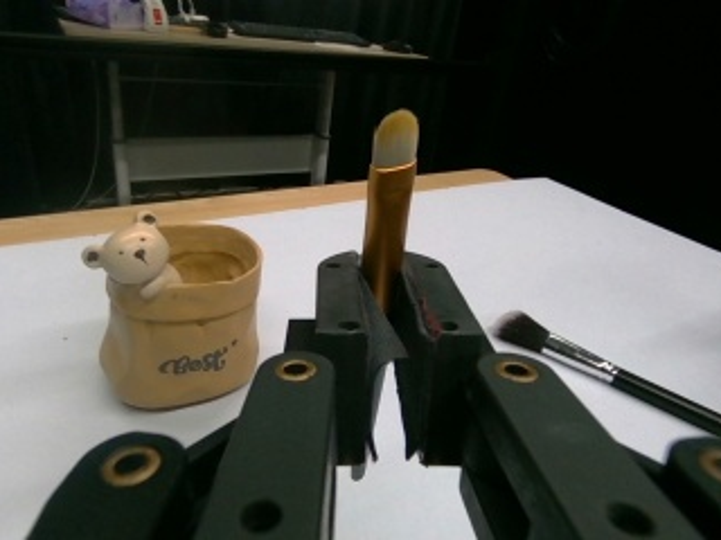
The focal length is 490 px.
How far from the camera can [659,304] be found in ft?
1.439

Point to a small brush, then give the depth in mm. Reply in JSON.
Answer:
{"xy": [390, 203], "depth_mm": 95}

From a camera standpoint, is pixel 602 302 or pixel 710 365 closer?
pixel 710 365

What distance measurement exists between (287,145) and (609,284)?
1604mm

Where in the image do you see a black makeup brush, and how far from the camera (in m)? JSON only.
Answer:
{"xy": [616, 376], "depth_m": 0.322}

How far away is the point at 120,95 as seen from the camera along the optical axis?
58.89 inches

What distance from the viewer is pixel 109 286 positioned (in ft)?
0.724

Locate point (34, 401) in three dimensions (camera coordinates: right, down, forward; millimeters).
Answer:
(-169, 68, 242)

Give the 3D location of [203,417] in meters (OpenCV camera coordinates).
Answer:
(-0.082, 0.078, 0.252)

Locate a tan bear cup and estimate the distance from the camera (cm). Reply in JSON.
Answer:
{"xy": [179, 322], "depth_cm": 22.6}

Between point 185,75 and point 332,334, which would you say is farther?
point 185,75

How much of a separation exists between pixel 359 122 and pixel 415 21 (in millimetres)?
532

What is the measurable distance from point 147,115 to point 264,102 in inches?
16.61

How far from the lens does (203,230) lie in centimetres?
27.4

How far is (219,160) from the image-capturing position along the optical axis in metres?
1.781

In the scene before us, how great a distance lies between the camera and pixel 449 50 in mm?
1467

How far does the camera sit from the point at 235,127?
1774mm

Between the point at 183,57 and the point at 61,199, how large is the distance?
947 millimetres

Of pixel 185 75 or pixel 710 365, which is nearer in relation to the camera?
pixel 710 365

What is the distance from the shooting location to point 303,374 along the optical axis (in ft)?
0.237
